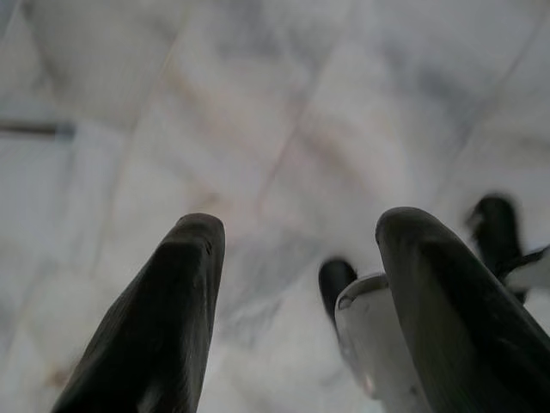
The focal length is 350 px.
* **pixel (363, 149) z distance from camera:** 60.9 cm
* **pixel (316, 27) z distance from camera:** 60.3 cm
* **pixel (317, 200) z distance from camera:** 61.9 cm
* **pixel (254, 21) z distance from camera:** 60.9 cm
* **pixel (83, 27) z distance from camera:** 71.9 cm
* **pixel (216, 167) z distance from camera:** 62.6 cm
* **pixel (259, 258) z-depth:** 63.0 cm
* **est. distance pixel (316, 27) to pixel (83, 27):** 48.9 cm
